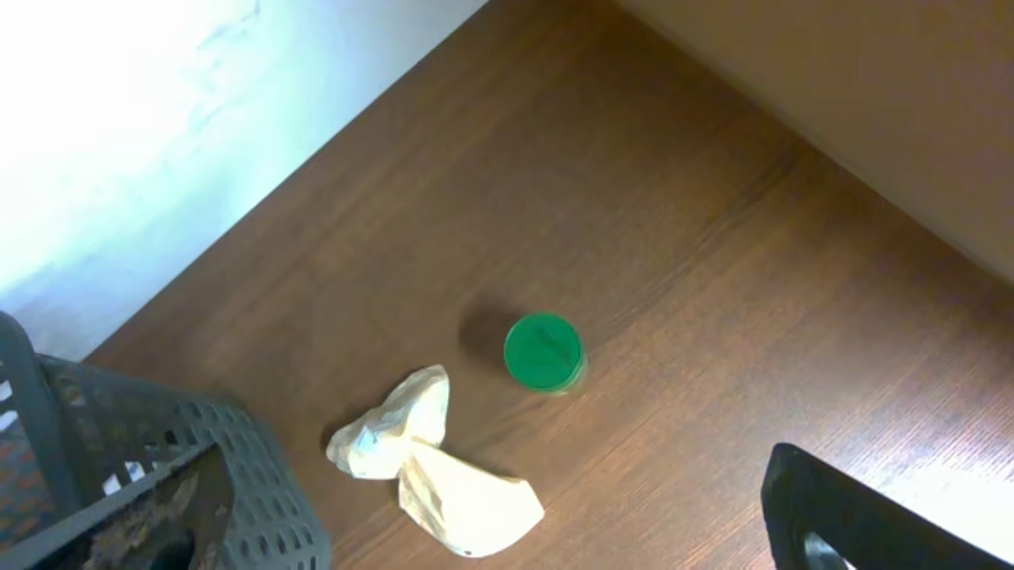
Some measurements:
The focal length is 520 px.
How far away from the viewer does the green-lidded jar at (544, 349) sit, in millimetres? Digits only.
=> 436
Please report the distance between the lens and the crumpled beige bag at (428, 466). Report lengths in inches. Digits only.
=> 17.7
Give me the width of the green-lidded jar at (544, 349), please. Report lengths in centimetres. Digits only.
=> 6.8
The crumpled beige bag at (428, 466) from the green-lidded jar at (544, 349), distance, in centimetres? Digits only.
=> 14.5
